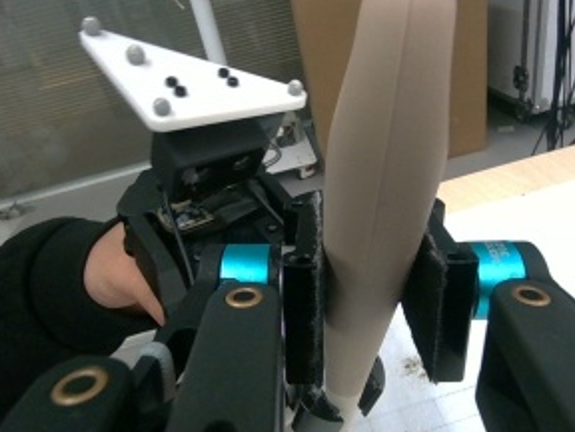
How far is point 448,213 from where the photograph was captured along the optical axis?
50.1 cm

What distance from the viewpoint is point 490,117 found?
207.0cm

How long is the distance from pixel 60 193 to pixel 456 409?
8.717ft

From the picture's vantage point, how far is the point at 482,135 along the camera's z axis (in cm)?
176.0

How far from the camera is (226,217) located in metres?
0.20

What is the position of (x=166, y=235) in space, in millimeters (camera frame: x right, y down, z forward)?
(-51, 8, 190)

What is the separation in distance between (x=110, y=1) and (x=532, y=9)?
1.87 m

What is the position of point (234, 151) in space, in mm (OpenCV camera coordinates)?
(-21, -26, 177)

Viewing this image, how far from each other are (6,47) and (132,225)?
8.061 ft

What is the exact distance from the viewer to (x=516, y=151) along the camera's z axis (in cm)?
174.3

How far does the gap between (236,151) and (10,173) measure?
2.72 meters

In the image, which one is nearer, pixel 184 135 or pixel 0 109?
pixel 184 135

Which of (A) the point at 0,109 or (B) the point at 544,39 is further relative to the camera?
(A) the point at 0,109

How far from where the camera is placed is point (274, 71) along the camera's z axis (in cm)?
225.7

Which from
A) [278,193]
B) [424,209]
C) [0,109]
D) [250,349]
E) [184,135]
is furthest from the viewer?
[0,109]

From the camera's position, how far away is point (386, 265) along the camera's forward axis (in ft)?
0.27

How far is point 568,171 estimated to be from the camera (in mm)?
513

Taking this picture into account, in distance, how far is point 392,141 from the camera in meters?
0.07

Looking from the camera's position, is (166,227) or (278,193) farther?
(278,193)

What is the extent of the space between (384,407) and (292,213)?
183 mm

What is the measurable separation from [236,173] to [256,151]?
16 millimetres

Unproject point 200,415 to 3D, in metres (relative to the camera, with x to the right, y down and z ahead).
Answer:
(-0.009, 0.021, 0.047)

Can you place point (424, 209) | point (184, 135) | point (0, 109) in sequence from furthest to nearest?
point (0, 109) → point (184, 135) → point (424, 209)
